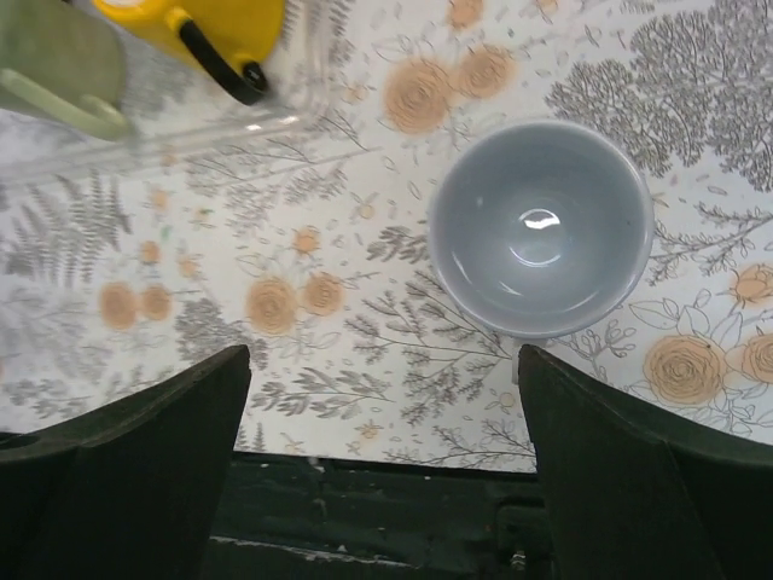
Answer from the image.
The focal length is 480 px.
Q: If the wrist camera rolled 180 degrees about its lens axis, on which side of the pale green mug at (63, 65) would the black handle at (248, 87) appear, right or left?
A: left
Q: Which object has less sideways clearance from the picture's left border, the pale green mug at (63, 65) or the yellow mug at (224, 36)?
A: the pale green mug
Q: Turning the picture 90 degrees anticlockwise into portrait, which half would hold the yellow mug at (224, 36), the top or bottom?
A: bottom
